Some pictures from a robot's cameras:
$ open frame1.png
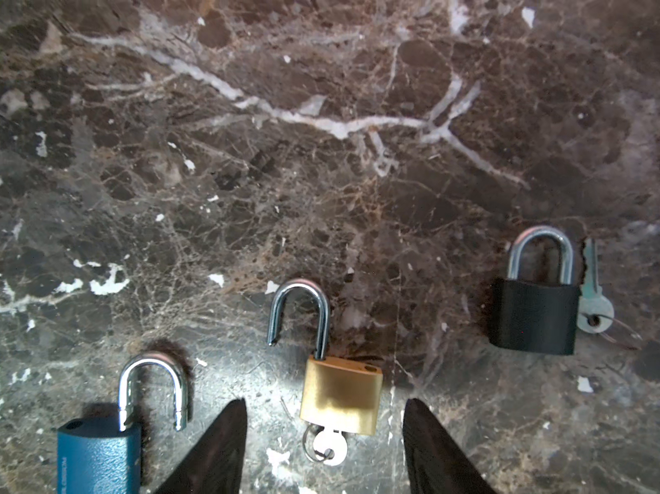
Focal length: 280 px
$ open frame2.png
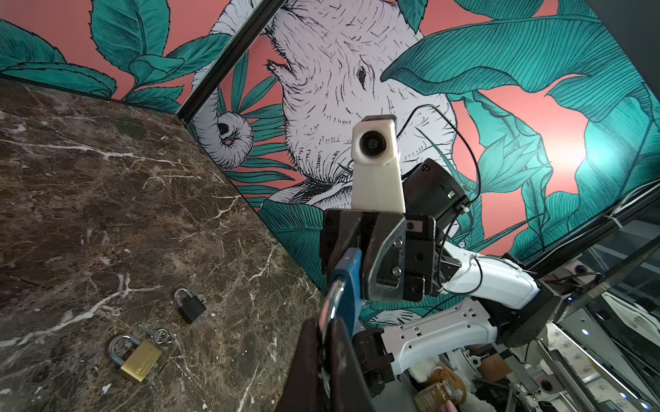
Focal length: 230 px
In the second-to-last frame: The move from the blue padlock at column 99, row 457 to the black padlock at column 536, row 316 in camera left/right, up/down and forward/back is 7.7 inches right, 2.6 inches up and 0.6 inches back.
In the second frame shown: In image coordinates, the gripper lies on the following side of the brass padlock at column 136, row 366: right.
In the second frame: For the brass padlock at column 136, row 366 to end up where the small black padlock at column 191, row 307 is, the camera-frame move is 0.4 inches right, 0.9 inches up and 3.6 inches forward.
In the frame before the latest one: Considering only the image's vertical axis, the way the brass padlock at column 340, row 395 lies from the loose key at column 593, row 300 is down.
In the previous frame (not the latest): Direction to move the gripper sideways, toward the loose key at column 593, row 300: right.
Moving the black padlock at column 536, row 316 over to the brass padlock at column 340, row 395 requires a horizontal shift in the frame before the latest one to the left.
